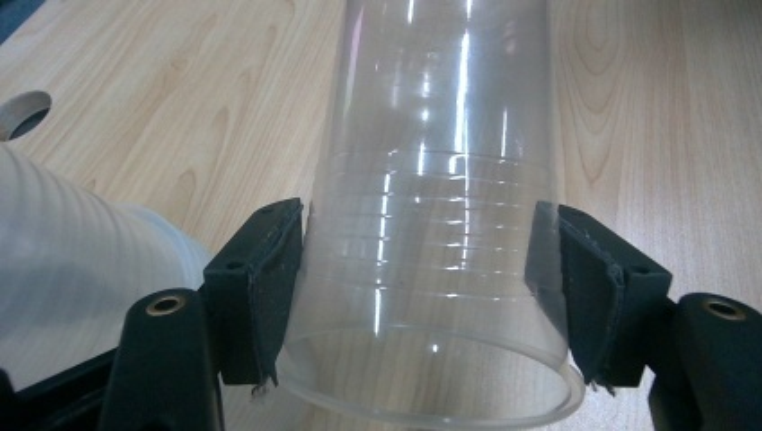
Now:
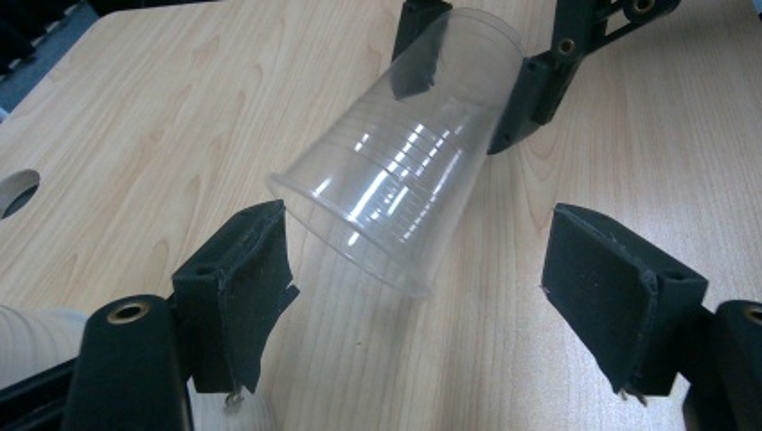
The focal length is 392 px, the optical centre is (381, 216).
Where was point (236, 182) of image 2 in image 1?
[268, 116]
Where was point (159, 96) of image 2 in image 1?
[181, 24]
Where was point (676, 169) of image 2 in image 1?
[737, 132]
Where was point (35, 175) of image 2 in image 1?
[45, 96]
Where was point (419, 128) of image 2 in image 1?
moved
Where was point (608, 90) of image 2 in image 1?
[666, 49]
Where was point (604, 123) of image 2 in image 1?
[662, 81]
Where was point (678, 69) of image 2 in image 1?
[744, 31]
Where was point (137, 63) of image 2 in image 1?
out of view
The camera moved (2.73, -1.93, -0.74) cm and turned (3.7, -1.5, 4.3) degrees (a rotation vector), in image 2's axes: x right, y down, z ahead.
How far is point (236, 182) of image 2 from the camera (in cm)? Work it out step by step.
Same point in image 1: (268, 116)
Lens distortion: small
Corrected for the turn = (268, 116) rotated by (-3.7, 1.5, -4.3) degrees = (274, 151)
Shift in x = 274 - 236 = 38 px
Pixels from centre = 274 - 381 = -107 px
Depth = (focal length * move right - pixels from centre * move ahead) / shift = (392 * 2.73 - (-107) * (-0.74)) / 38 = (1070.16 - 79.18) / 38 = 990.98 / 38 = 26.1 cm
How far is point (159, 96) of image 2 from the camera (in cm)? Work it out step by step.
Same point in image 1: (181, 24)
Lens distortion: small
Corrected for the turn = (181, 24) rotated by (-3.7, 1.5, -4.3) degrees = (187, 71)
Shift in x = 187 - 159 = 28 px
Pixels from centre = 187 - 381 = -194 px
Depth = (focal length * move right - pixels from centre * move ahead) / shift = (392 * 2.73 - (-194) * (-0.74)) / 28 = (1070.16 - 143.56) / 28 = 926.6 / 28 = 33.1 cm
